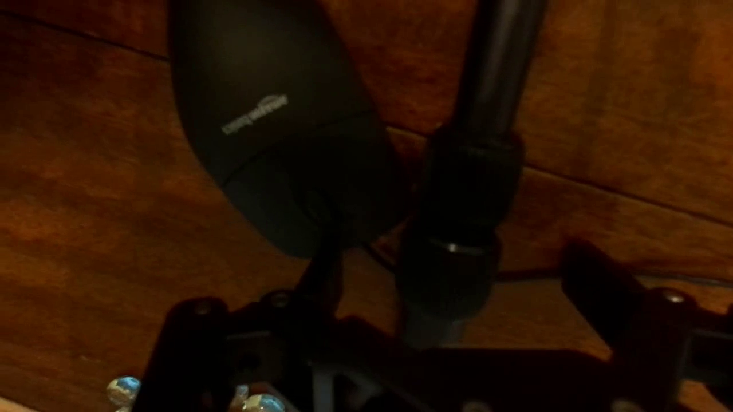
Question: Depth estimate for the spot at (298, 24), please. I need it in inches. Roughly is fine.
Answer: ~5in

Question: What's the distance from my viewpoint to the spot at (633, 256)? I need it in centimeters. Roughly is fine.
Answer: ~16cm

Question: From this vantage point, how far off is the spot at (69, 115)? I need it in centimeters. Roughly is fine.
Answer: ~16cm

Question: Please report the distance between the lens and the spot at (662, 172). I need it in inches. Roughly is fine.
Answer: ~6in

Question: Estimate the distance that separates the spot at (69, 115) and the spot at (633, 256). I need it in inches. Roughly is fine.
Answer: ~9in

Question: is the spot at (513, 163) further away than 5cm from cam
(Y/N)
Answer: Y

